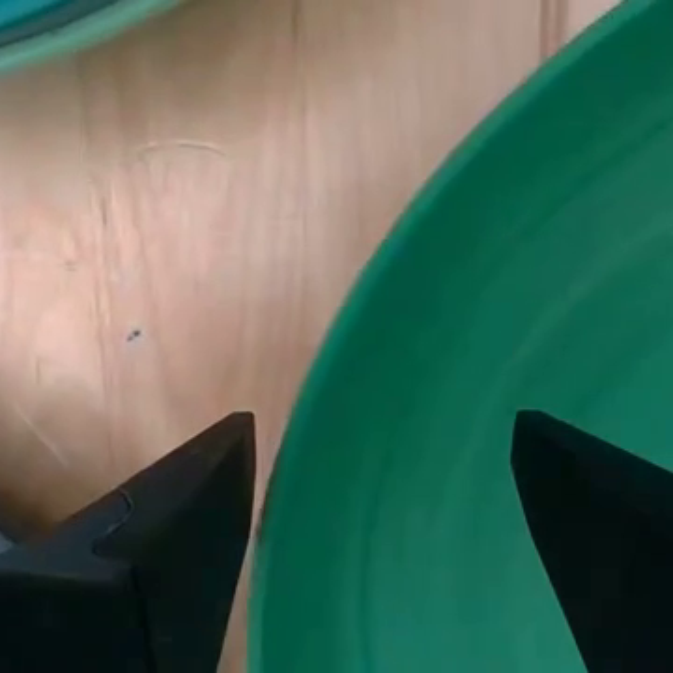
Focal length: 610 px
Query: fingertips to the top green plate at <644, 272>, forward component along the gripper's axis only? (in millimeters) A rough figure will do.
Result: 23 mm.
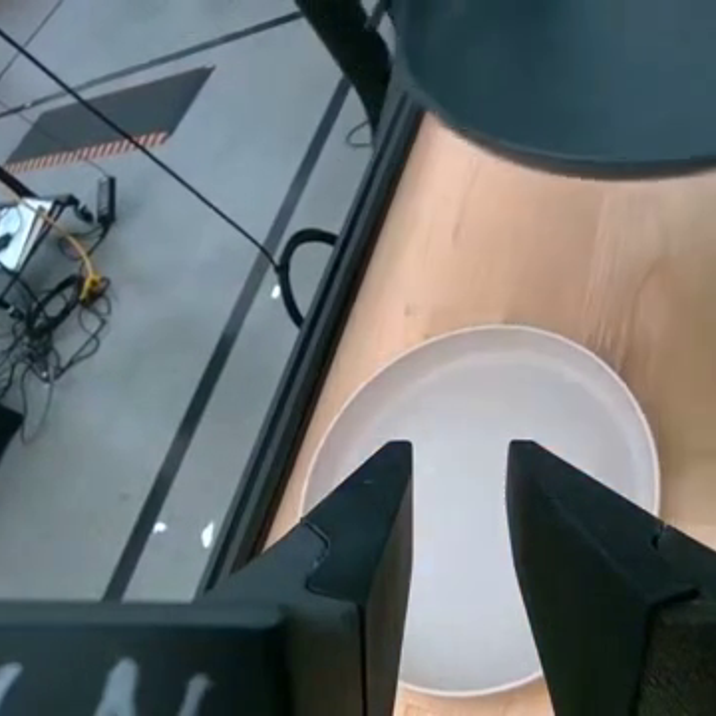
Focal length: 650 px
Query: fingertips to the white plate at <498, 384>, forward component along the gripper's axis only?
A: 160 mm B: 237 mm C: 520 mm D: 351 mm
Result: B
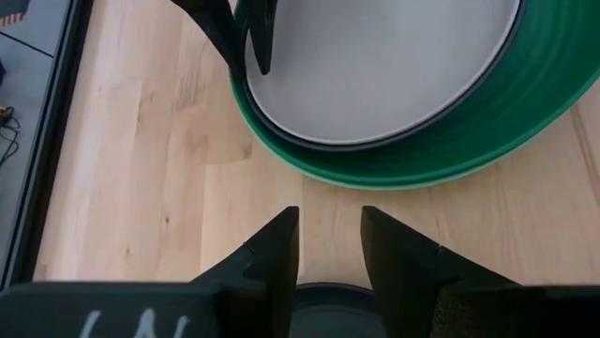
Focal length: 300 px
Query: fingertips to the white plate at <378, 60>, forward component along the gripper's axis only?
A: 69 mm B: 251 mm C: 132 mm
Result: C
